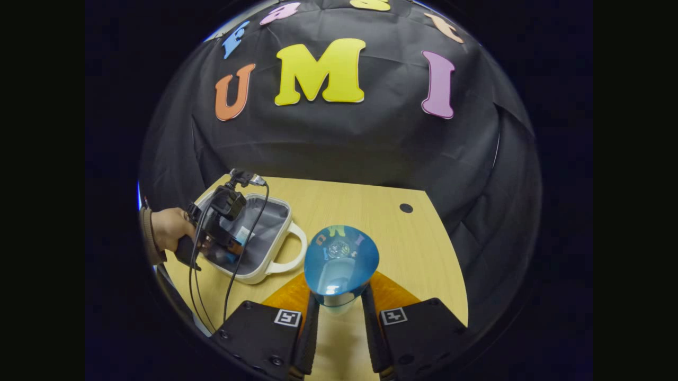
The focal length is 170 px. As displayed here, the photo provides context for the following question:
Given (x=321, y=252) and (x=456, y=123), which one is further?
(x=456, y=123)

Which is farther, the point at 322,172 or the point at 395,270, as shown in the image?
the point at 322,172

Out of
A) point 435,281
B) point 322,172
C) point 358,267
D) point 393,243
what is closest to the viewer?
point 358,267

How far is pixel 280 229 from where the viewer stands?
41.7 cm

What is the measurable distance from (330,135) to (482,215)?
96.8 centimetres

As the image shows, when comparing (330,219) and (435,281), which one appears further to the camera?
(330,219)

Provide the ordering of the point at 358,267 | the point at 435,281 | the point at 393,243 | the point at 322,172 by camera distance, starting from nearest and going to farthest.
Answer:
the point at 358,267, the point at 435,281, the point at 393,243, the point at 322,172

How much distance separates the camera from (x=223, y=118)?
1.970 feet

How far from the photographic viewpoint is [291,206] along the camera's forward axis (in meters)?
0.616

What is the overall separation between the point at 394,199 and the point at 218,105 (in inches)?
38.47

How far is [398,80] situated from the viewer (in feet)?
1.421

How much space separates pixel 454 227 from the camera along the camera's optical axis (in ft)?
3.021

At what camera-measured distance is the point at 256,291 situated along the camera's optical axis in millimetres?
334

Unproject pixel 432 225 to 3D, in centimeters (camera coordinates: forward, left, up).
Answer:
(55.0, -33.9, -7.4)

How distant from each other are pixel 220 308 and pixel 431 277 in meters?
0.555

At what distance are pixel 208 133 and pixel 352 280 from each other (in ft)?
3.380

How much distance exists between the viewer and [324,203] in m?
0.635

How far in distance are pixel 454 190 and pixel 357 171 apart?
0.519 m

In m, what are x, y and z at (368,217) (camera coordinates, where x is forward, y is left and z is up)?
(0.575, -0.106, -0.042)

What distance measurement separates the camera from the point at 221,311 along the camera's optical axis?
0.270 metres

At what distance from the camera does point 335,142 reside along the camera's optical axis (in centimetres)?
64.0

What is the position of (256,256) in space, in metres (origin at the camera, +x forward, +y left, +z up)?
(0.398, 0.209, -0.148)

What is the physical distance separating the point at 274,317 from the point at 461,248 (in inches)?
49.16
